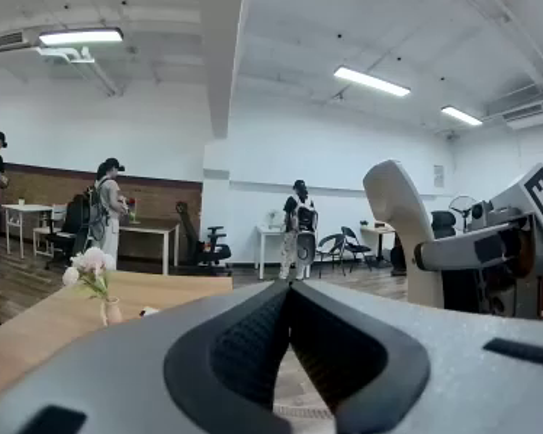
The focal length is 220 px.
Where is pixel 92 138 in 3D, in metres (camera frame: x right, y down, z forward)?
(-2.997, -1.166, 2.932)

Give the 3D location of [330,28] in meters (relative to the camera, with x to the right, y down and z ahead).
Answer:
(0.715, -2.302, 2.028)

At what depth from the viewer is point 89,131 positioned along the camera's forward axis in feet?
9.53

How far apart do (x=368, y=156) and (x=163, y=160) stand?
3764 millimetres

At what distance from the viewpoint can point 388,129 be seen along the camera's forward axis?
4.06m

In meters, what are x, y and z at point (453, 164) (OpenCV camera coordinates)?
(4.718, -1.180, 4.530)

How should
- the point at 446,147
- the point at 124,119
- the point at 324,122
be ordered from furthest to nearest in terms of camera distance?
the point at 446,147
the point at 324,122
the point at 124,119

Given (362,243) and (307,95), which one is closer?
(307,95)

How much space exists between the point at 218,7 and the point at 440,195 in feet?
19.33

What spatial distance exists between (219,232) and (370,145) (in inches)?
130.36

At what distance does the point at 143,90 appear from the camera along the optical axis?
120.08 inches

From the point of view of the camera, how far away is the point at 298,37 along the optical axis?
87.44 inches

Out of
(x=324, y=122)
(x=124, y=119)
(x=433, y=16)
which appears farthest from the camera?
(x=324, y=122)

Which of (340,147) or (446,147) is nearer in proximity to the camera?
(340,147)

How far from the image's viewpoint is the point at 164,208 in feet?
11.09

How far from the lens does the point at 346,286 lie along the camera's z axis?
3.13m

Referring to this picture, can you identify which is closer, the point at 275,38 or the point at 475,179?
the point at 275,38

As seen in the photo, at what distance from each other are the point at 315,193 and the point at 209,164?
6.193 ft

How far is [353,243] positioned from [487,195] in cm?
346.1

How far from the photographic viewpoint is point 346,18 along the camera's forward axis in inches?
72.34

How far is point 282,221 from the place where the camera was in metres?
3.81

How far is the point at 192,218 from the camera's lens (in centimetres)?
349.5

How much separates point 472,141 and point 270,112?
485.7 cm
